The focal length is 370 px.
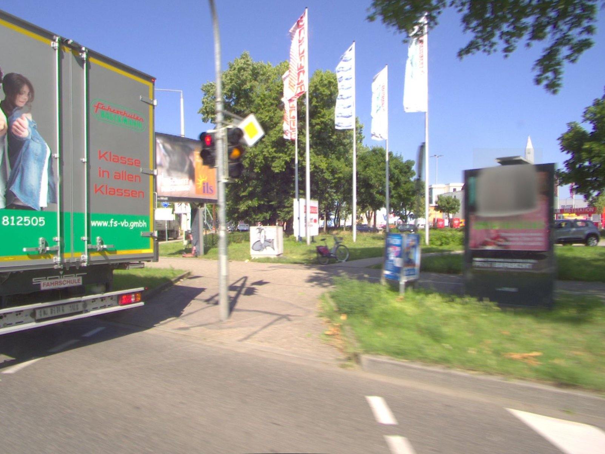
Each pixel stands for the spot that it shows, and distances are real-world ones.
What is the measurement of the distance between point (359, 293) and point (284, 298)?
1.72 m

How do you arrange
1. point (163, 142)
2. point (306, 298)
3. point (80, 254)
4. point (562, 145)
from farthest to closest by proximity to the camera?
point (562, 145)
point (306, 298)
point (163, 142)
point (80, 254)

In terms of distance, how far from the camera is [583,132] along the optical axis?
16.8m

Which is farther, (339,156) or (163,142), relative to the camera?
(339,156)

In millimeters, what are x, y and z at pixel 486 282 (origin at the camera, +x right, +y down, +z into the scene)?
(3285, 952, 6815)

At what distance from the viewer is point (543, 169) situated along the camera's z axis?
6.38m

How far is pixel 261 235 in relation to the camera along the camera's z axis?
15037 mm

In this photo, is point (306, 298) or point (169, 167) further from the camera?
point (306, 298)

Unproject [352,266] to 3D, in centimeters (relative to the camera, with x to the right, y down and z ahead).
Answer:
(166, 129, 1264)

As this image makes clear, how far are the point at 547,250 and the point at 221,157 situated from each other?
5.66 m

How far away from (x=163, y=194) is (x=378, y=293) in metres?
3.82

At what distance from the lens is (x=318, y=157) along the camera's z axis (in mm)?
41157

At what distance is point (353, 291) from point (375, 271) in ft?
18.2

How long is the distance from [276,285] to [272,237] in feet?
18.7

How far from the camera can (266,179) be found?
4850cm

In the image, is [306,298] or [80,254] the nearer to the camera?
[80,254]

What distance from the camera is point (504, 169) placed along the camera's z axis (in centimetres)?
662

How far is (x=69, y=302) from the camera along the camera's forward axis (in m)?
6.05

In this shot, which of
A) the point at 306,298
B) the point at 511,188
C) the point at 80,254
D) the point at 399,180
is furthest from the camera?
the point at 399,180

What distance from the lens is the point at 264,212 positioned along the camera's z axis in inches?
1819

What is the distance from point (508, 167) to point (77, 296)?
757cm

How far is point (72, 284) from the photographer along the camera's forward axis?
14.1 ft

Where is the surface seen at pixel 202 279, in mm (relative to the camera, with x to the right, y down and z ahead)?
(-2768, 1400, 10123)
